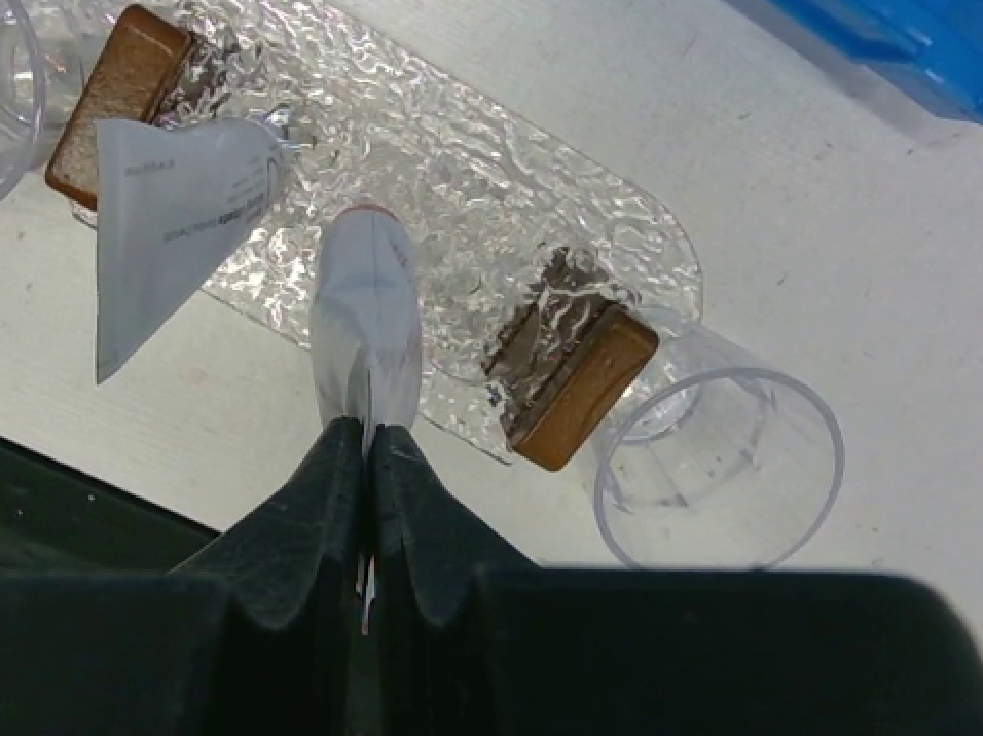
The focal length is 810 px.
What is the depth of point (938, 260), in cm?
33.6
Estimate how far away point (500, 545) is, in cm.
8.6
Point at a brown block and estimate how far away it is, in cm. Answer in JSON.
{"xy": [140, 62], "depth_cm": 22.6}
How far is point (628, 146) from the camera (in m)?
0.32
